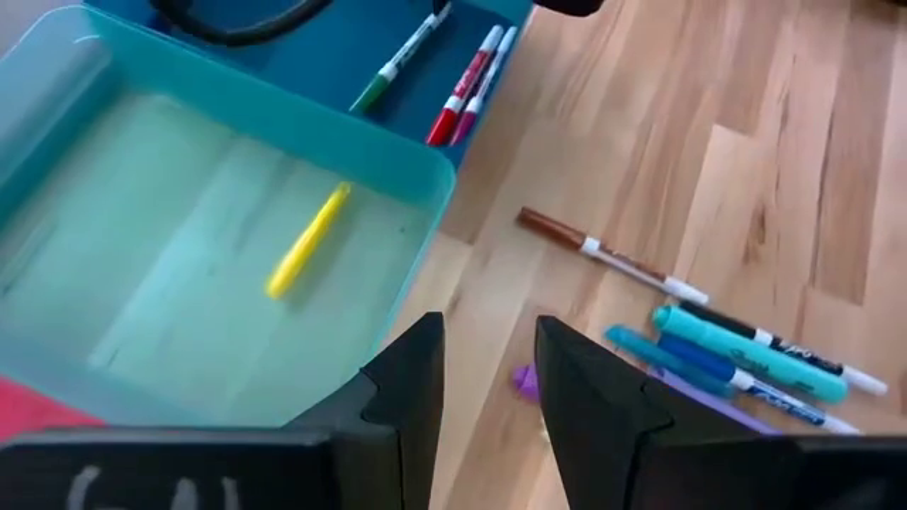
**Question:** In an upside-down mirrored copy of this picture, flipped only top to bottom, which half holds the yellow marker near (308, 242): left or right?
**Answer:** Left.

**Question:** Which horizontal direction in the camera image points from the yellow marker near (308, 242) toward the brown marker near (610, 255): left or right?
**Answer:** Right.

